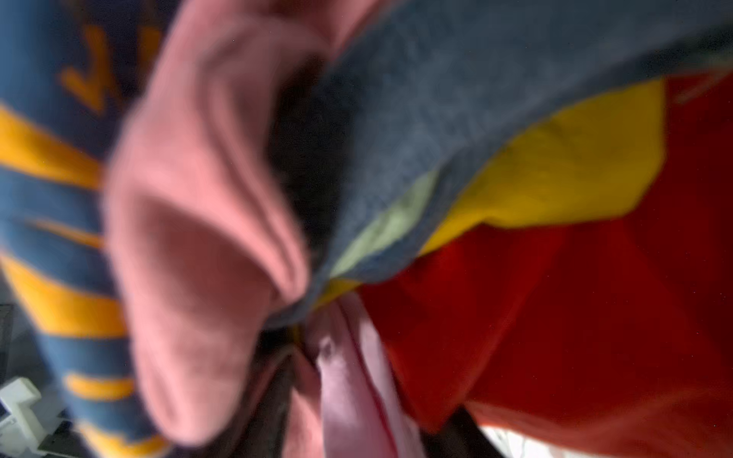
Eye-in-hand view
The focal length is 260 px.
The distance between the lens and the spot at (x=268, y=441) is 6.8 centimetres.
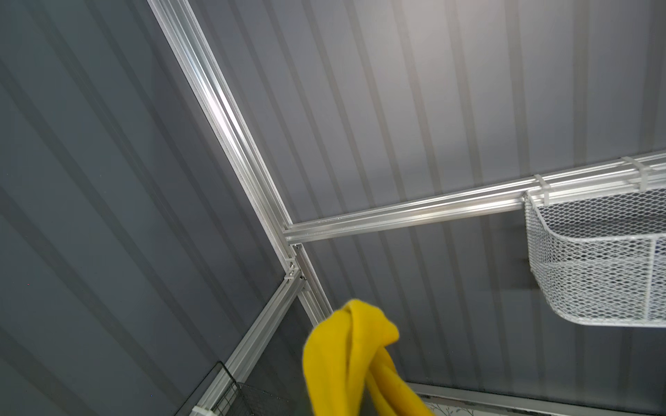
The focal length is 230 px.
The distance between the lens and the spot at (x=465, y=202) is 35.7 centimetres.
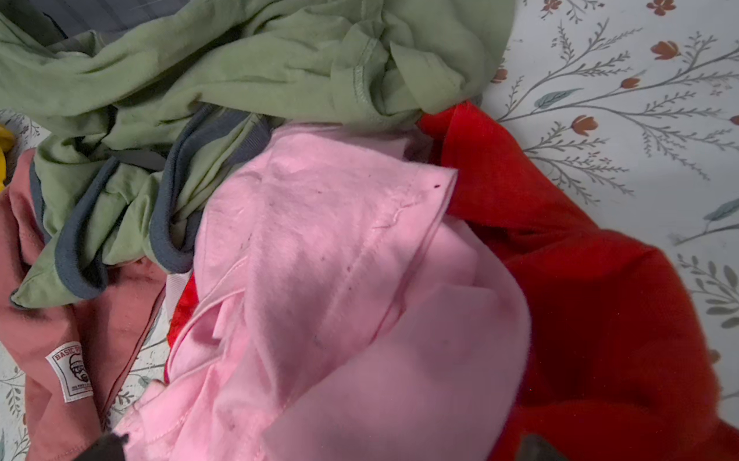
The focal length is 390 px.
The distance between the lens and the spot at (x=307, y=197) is 17.2 centimetres.
